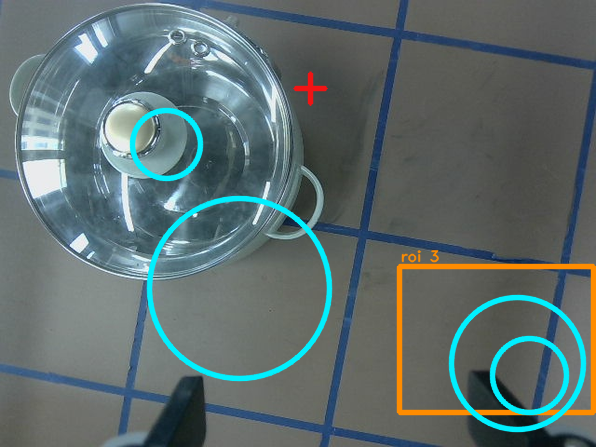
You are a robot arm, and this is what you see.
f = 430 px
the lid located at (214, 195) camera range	17.8 in
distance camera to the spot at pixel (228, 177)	17.8 in
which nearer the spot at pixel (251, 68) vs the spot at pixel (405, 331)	The spot at pixel (251, 68)
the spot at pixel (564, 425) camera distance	19.7 in
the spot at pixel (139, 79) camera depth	16.8 in
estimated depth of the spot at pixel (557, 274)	19.7 in
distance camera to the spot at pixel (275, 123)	15.3 in
